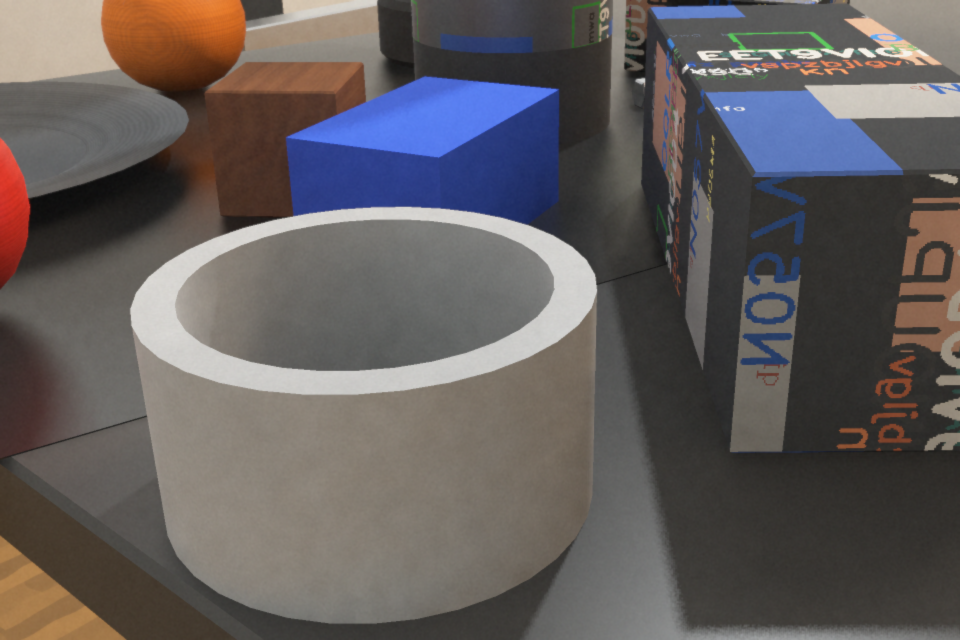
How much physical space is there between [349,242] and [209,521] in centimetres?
8.1

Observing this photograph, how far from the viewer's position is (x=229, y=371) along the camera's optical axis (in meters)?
0.196

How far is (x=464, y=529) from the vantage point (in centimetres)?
20.5

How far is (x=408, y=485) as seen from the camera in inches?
7.74

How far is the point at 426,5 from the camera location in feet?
1.547

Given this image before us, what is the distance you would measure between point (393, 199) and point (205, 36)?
0.256 m

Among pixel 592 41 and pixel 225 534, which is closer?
pixel 225 534

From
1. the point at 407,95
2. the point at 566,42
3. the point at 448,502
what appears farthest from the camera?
the point at 566,42

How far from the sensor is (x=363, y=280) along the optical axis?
0.887ft

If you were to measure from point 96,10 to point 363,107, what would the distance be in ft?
11.103

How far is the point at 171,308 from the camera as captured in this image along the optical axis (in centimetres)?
22.1

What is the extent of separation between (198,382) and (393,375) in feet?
0.111

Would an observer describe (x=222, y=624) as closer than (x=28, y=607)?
Yes

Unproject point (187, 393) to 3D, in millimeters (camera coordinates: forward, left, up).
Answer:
(199, 51, -13)

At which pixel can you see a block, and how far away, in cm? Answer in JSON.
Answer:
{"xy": [434, 151], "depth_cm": 33.4}

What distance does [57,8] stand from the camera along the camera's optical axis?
11.279ft

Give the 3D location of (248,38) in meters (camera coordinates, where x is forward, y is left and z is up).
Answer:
(2.278, 0.465, 0.566)

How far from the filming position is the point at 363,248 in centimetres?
26.7
